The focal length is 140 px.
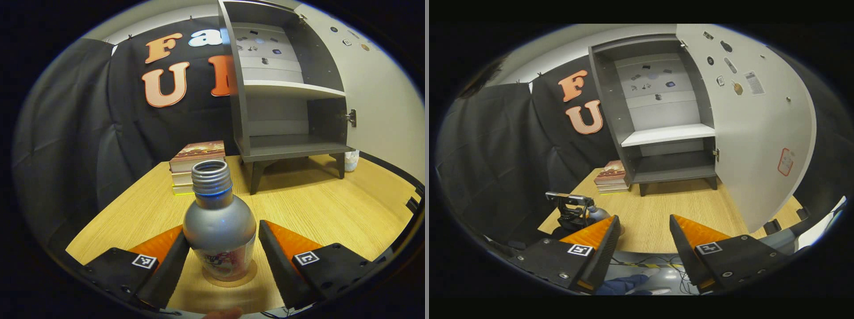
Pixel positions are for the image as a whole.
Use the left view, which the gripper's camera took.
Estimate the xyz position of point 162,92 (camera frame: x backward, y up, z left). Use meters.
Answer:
(-0.729, 0.443, 0.307)

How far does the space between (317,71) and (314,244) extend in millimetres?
670

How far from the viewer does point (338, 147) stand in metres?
0.305

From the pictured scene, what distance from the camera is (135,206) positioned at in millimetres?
382

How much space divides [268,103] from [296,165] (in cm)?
32.1

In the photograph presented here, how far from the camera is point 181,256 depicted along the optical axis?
96mm

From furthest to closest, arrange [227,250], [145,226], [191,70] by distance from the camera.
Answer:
[191,70], [145,226], [227,250]

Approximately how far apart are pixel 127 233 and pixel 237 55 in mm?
546

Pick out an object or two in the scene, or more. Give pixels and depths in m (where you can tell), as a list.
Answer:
- round coaster (249,278)
- bottle (220,231): 0.100 m
- wooden table (329,212): 0.234 m

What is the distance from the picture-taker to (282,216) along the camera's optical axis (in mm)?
276

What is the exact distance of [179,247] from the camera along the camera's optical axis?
0.324 feet

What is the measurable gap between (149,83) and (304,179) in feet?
3.253

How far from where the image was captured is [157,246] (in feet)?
0.304

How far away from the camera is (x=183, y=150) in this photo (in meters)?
0.533

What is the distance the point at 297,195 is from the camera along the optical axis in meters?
0.341

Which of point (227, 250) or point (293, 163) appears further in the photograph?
point (293, 163)

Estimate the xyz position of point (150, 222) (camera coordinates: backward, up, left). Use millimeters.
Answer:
(-313, -181, 165)

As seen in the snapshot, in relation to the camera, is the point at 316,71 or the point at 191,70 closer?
the point at 316,71
